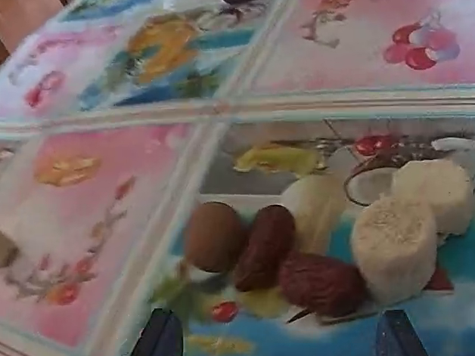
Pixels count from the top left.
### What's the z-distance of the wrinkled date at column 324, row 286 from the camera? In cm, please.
12.9 centimetres

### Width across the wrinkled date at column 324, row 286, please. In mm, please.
16 millimetres

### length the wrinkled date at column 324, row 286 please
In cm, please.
2.6 centimetres

